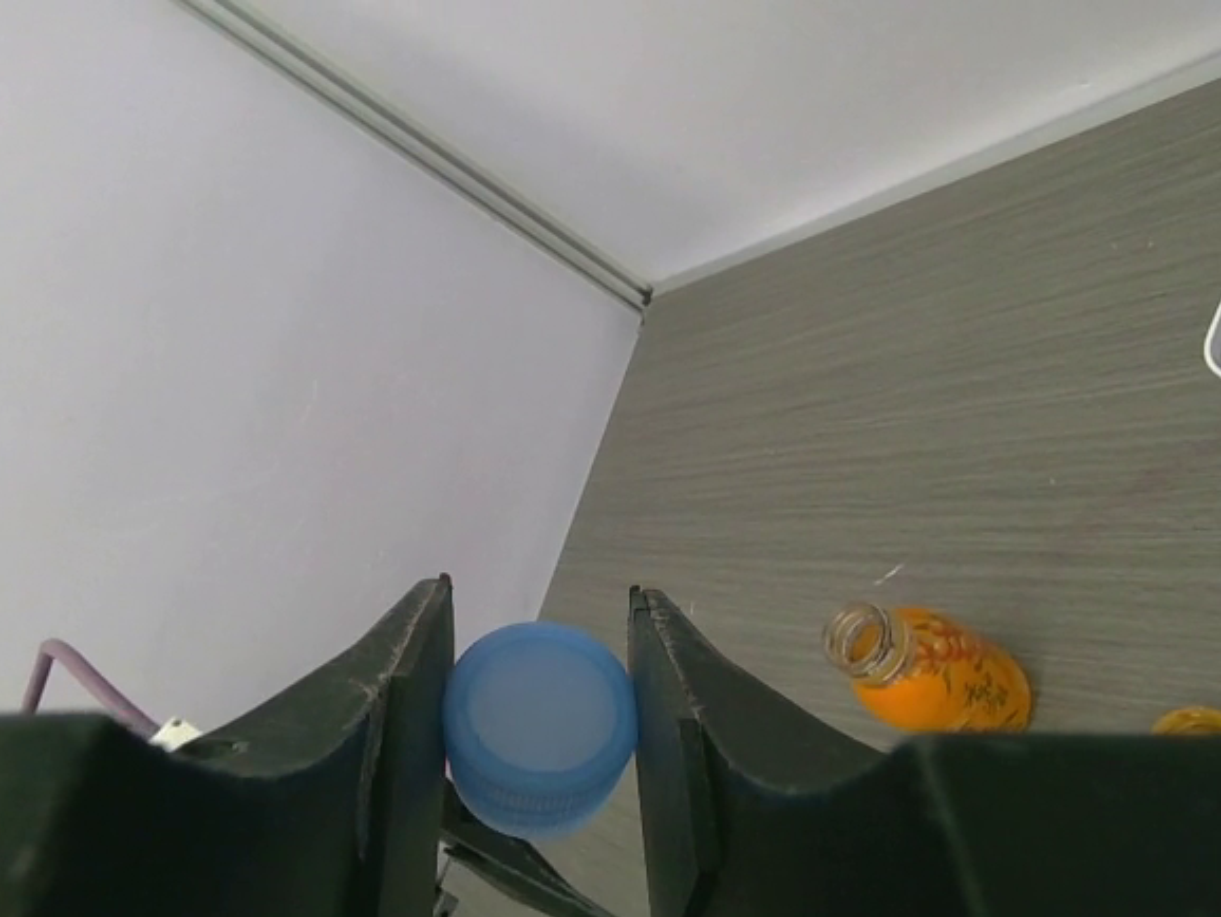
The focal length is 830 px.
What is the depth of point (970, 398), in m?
0.546
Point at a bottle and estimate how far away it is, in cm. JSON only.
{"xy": [926, 675], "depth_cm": 39.5}
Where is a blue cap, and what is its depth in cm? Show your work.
Location: (541, 708)
Edge pixels: (540, 622), (540, 837)
Apparent size = 837 - 622 = 215 px
True size ≈ 3.4 cm
Distance = focal length · true size / apparent size = 830 · 3.4 / 215 = 13.1 cm
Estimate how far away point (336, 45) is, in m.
0.813
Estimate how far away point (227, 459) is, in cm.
80.1
